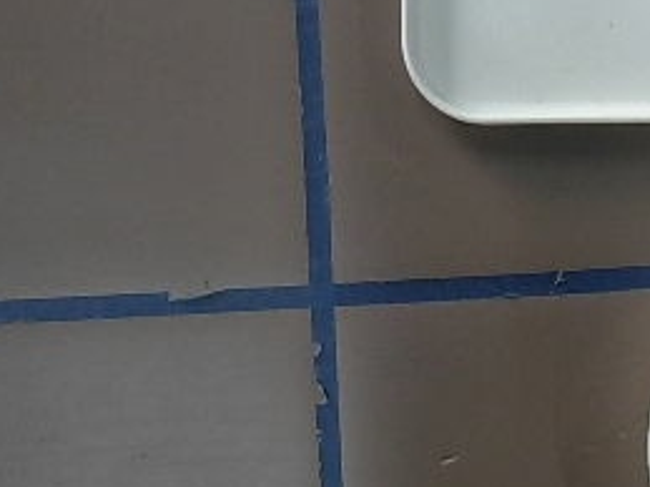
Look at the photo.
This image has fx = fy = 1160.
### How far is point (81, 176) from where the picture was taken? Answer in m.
0.497 meters

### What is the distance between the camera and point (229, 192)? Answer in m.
0.495 meters

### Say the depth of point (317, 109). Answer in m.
0.493 meters

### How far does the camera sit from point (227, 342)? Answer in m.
0.496 meters

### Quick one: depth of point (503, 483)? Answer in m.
0.492 meters

